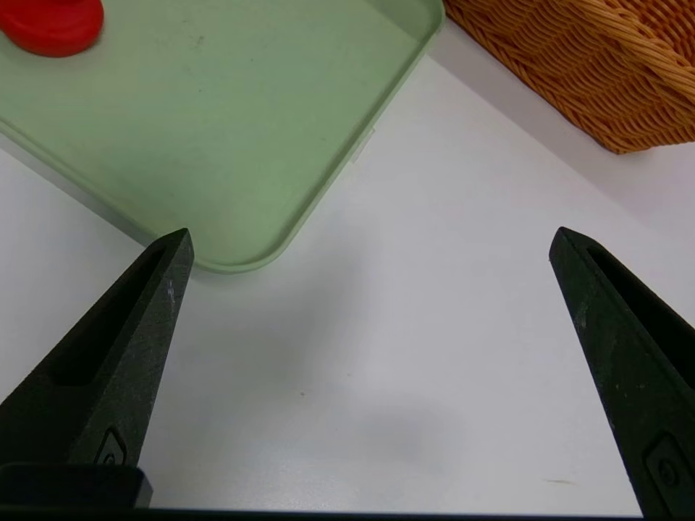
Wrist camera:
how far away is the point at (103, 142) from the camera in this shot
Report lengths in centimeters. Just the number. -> 22.5
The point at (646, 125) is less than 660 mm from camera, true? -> yes
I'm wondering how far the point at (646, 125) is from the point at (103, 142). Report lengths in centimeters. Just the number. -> 33.7
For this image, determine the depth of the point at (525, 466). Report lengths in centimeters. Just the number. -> 25.3
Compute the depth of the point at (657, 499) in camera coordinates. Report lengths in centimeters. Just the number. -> 7.5
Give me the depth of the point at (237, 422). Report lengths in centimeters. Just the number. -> 20.8
